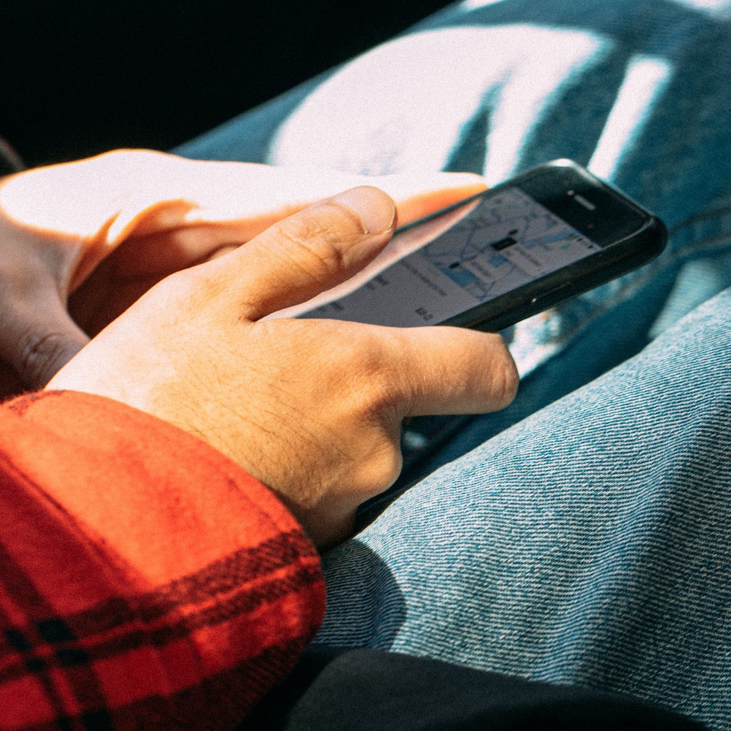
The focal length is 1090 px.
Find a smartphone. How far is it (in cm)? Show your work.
Location: (498, 253)
Endpoints: (288, 315), (653, 215)
Apparent span = √((653 − 288)² + (315 − 215)²) = 378 px
Physical span ≈ 8.8 cm
Distance = focal length × physical span / apparent span = 1090 × 8.8 / 378 = 25.4 cm
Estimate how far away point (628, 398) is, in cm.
20.9
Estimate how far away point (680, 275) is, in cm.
26.4
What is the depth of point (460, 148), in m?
0.274
